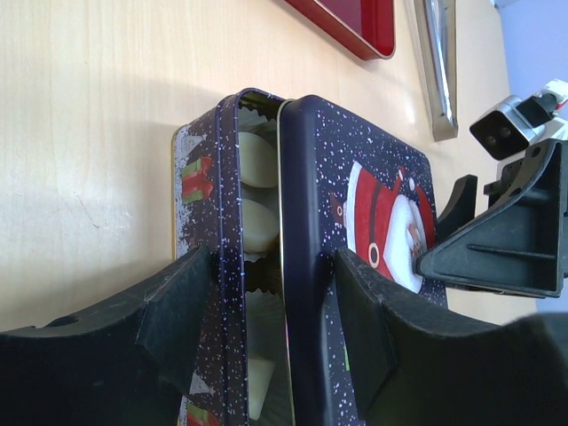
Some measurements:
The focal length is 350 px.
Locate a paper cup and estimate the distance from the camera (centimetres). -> The camera can't see the paper cup from here.
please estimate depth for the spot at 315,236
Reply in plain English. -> Roughly 14.0 cm from the viewpoint.
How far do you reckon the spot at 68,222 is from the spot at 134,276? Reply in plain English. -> About 3.6 cm apart.
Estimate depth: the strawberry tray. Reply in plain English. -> I don't see any strawberry tray in this image.
